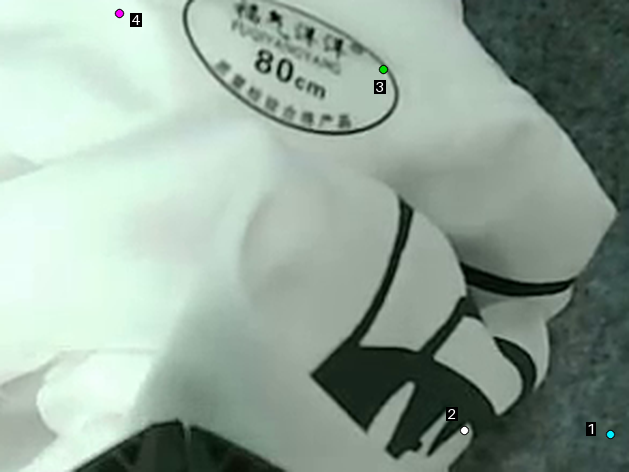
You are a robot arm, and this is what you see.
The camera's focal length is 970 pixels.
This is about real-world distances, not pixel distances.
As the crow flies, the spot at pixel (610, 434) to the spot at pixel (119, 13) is 5.6 inches.
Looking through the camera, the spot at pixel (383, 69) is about 5.6 inches away.
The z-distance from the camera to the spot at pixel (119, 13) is 5.1 inches.
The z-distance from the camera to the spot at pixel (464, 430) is 6.4 inches.
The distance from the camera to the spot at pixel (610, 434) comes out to 8.4 inches.
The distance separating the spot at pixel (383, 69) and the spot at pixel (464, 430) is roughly 2.4 inches.
